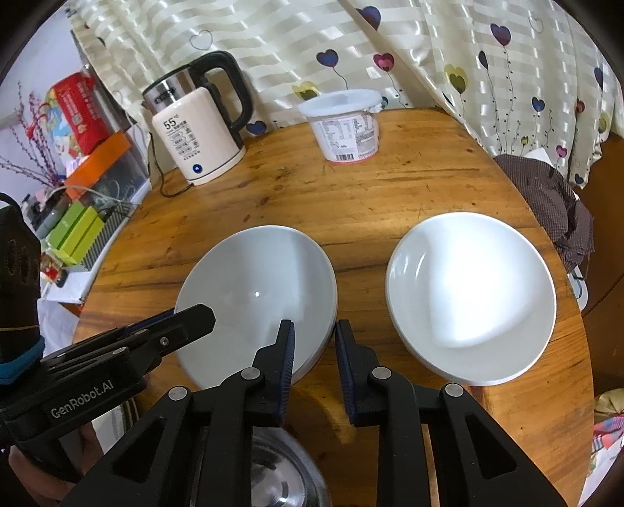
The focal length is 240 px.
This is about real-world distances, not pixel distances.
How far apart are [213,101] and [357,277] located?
40.7cm

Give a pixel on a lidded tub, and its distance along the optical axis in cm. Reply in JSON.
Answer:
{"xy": [347, 125], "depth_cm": 26.3}

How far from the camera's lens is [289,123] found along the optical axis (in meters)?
0.49

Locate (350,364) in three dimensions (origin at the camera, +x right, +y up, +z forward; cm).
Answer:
(1.5, -3.8, 8.5)

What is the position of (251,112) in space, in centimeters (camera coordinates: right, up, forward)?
(-11.4, 28.6, 37.6)

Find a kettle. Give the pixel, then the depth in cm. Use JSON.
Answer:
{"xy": [199, 133], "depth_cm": 35.0}

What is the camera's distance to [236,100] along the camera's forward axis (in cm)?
38.9

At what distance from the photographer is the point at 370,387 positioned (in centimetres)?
7.3

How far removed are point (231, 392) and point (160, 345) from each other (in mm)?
61

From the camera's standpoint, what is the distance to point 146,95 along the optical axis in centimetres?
27.5

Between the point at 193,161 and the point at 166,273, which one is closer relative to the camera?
the point at 166,273

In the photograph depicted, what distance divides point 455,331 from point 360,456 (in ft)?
0.35

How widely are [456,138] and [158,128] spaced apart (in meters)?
0.53

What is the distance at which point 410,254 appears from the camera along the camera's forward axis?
0.442ft

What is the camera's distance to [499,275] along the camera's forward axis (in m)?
0.13

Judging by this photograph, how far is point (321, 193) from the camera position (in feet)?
0.95

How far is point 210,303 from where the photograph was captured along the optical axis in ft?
0.54

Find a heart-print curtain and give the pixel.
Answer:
(429, 51)

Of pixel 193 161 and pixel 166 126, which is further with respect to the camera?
pixel 193 161

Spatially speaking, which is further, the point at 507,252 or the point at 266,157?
the point at 266,157
